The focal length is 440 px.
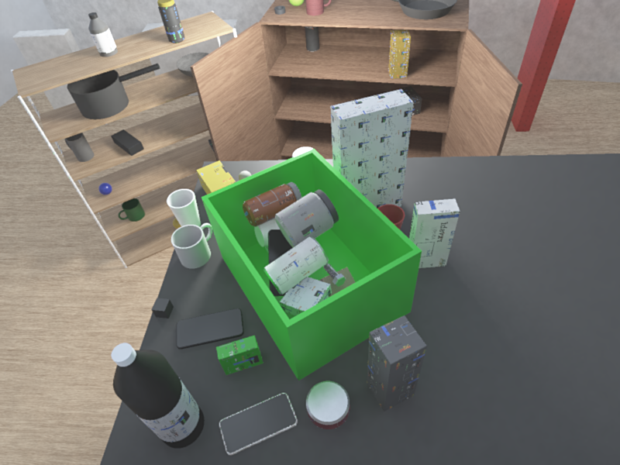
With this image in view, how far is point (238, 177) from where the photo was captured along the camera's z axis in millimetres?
1374

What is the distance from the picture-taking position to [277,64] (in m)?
2.103

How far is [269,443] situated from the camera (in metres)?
0.840

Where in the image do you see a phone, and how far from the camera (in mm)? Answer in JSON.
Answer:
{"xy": [257, 423], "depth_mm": 859}

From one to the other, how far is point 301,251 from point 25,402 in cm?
162.0

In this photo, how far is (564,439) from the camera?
80.9cm

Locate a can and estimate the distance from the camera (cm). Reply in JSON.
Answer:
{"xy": [328, 404], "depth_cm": 84.7}

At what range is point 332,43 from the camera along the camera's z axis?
219.1cm

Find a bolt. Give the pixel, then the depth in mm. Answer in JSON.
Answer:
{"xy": [335, 276], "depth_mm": 905}

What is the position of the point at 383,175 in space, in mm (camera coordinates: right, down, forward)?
(189, -147, 1130)

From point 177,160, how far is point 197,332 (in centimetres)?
137.5

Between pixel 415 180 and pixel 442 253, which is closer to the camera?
pixel 442 253

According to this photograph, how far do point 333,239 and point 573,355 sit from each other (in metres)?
0.598

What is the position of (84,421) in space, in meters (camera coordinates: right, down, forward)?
(-0.891, 0.750, 1.736)

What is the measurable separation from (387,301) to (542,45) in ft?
7.117

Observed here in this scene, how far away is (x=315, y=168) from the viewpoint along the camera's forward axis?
110.2 cm

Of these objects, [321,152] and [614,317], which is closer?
[614,317]

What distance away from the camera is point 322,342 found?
868 mm

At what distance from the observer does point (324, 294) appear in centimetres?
88.6

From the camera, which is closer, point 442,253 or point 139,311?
point 442,253
